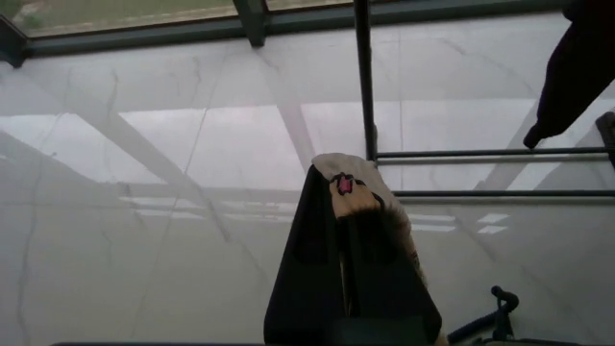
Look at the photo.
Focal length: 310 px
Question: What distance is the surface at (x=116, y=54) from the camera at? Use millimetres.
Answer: ~1553 mm.

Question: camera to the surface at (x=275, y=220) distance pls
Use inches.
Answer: ~39.8 in.

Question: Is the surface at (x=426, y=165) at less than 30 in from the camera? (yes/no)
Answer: No.

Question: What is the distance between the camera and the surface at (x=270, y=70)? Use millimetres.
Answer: ~1323 mm.

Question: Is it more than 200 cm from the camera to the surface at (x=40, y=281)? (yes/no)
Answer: No.

